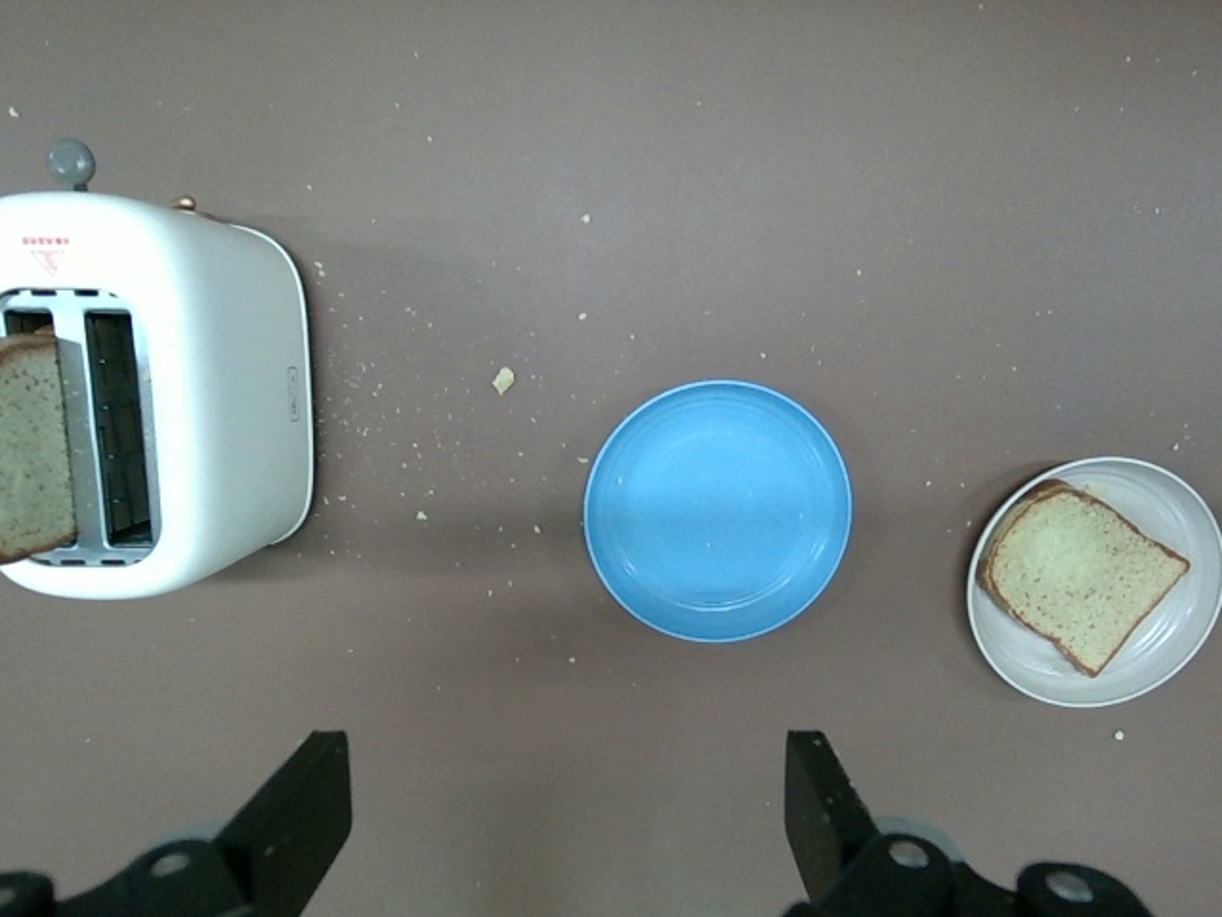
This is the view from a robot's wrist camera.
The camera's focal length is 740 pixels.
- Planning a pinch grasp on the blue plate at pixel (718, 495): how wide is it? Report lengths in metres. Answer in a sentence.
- Side to side, the width of the blue plate at pixel (718, 495) is about 0.199 m.
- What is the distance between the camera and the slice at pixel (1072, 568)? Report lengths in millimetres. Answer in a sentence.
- The z-distance from the camera to the slice at pixel (1072, 568) is 558 mm.
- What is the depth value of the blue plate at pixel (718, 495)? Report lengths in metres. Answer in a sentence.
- The estimated depth of the blue plate at pixel (718, 495) from the camera is 0.562 m.
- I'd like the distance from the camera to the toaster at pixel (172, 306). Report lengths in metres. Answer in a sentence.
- The toaster at pixel (172, 306) is at a depth of 0.386 m.
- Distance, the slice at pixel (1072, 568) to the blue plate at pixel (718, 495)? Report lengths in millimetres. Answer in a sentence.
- As the crow flies, the slice at pixel (1072, 568) to the blue plate at pixel (718, 495) is 275 mm.
